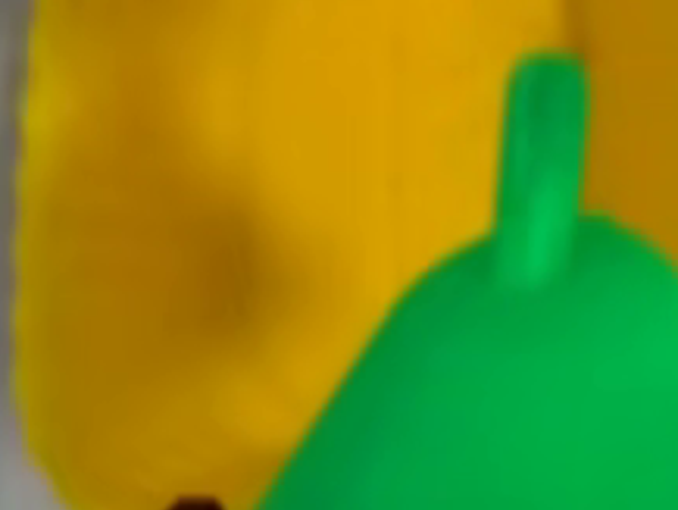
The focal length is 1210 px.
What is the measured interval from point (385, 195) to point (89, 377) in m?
0.130

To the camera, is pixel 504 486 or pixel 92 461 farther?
pixel 92 461

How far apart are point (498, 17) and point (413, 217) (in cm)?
7.4

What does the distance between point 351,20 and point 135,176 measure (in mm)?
96

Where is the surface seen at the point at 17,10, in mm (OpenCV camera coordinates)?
(-117, -88, 422)

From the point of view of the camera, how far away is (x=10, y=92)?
420 millimetres

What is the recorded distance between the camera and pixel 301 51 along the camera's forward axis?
0.404 meters

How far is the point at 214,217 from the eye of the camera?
398 mm

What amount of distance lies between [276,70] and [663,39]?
13.1 centimetres

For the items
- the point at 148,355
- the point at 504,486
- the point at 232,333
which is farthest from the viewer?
the point at 232,333

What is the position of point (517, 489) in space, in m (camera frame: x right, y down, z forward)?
(0.016, 0.021, 0.105)

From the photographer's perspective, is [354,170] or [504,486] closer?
[504,486]

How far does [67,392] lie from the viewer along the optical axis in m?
0.298

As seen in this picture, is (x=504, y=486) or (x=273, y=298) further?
(x=273, y=298)

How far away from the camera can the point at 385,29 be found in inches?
15.88

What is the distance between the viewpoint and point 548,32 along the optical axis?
399 mm

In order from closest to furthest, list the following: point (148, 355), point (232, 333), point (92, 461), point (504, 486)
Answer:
1. point (504, 486)
2. point (92, 461)
3. point (148, 355)
4. point (232, 333)

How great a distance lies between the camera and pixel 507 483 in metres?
0.105

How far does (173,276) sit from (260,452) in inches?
2.41

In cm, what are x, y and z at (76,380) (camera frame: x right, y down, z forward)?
(-6.7, 3.1, 30.4)

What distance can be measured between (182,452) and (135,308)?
0.147ft

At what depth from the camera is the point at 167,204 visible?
0.381 m

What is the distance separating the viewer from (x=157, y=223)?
37.2 cm
